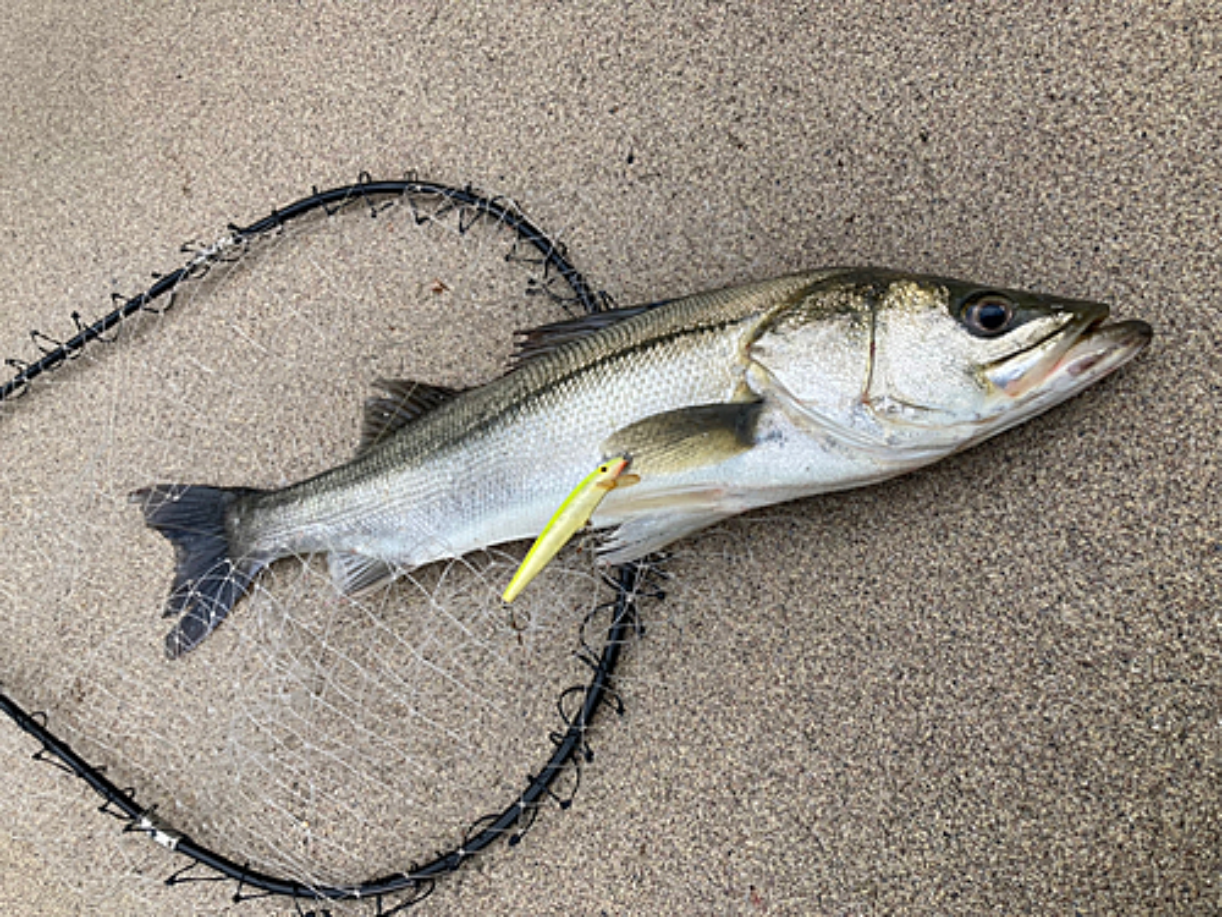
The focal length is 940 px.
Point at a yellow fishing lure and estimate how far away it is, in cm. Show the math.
Location: (570, 519)
Edge pixels: (504, 597), (624, 456)
Span in the image = sqrt((624 - 504)**2 + (597 - 456)**2) = 185 px
Actual span ~ 9.0 cm
Depth = focal length * actual span / span in the image = 940 * 9.0 / 185 = 45.7 cm
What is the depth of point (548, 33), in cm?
63.5
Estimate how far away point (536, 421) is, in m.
0.51
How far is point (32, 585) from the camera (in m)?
0.66
